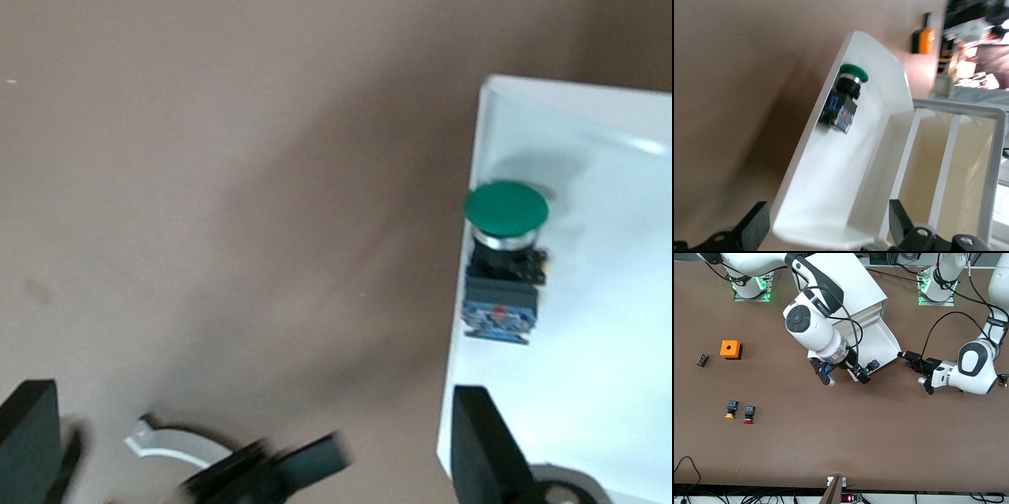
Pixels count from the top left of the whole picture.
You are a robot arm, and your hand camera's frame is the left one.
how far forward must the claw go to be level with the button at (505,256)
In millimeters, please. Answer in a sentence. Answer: Ignoring sideways offset, the button at (505,256) is ahead of the fingertips along the approach axis by 150 millimeters.
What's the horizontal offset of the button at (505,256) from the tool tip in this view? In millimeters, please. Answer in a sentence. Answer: The off-center distance of the button at (505,256) from the gripper centerline is 106 millimeters to the right.
